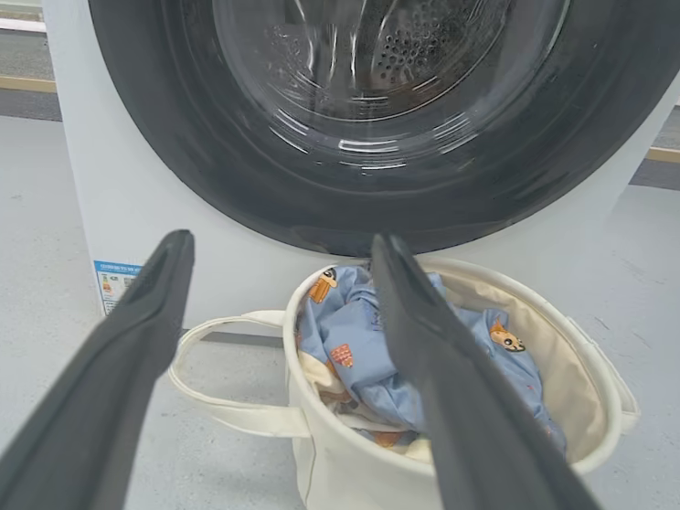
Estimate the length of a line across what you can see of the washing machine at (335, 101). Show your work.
Physical span ~ 60.8 cm
Opposite edges: (59, 101), (674, 101)
Span in the image = 674 - 59 = 615 px
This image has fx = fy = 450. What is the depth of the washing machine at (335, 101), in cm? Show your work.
Distance from the camera = focal length * physical span / span in the image = 450 * 60.8 / 615 = 44.5 cm
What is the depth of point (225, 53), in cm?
43.4
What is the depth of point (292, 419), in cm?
38.7
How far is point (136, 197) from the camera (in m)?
0.518
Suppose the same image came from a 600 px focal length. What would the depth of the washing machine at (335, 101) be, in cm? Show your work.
Distance from the camera = focal length * physical span / span in the image = 600 * 60.8 / 615 = 59.3 cm
